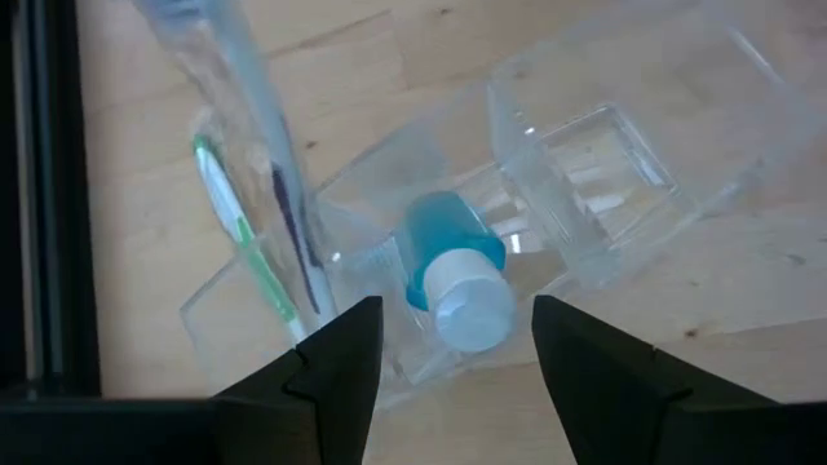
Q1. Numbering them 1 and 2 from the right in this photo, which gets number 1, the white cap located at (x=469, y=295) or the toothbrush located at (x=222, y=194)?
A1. The white cap.

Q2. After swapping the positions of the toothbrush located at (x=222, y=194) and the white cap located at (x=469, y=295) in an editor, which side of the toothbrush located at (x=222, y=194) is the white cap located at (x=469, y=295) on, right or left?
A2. Left.

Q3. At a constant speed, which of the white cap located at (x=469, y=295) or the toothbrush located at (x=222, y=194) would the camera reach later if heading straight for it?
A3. The toothbrush.

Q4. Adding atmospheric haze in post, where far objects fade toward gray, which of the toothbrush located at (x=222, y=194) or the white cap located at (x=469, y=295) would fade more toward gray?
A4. The toothbrush.

